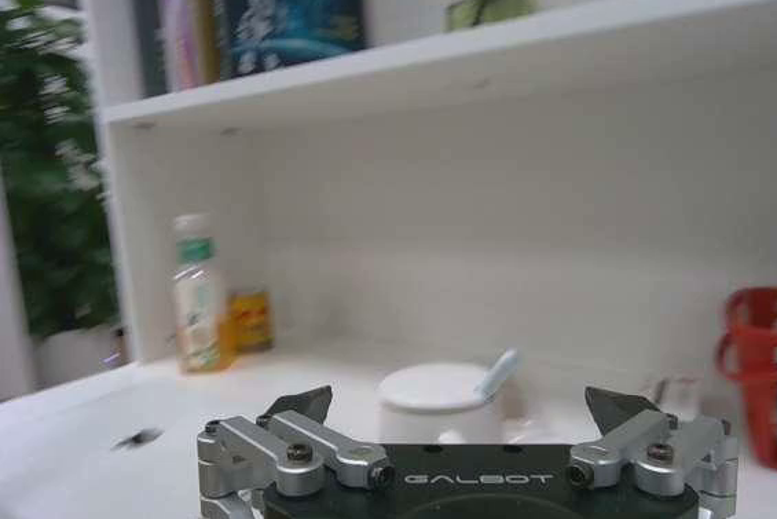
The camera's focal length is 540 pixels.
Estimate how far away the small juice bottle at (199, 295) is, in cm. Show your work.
Real size ≈ 19.9 cm
Opposite edges: (192, 215), (207, 370)
Size in pixels = √((207 − 192)² + (370 − 215)²) = 156 px
Depth = focal length × real size / size in pixels = 540 × 19.9 / 156 = 68.9 cm
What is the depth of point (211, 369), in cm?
69.0
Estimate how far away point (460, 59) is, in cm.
44.3
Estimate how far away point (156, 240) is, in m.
0.744
